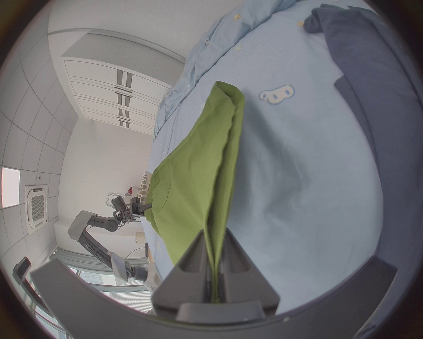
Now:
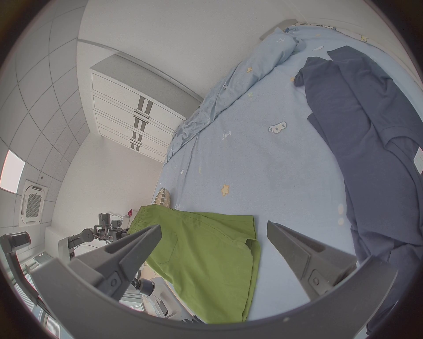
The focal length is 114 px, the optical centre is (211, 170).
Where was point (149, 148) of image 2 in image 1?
[138, 123]
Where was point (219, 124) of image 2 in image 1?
[199, 91]
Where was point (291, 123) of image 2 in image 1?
[303, 89]
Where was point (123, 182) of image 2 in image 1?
[119, 161]
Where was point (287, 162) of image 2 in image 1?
[289, 168]
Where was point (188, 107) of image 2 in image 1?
[173, 73]
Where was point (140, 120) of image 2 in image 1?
[123, 95]
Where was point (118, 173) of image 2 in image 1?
[112, 153]
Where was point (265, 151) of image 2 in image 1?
[253, 138]
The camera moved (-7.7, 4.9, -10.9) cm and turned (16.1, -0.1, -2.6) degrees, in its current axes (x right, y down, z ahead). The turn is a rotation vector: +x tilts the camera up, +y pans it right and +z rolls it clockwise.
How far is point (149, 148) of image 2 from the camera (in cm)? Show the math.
Match in image 1: (138, 123)
Lens distortion: too large to triangulate
Depth by eye ≈ 211.6 cm
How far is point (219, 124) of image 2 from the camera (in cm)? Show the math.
Match in image 1: (199, 91)
Lens distortion: too large to triangulate
Depth by eye ≈ 56.8 cm
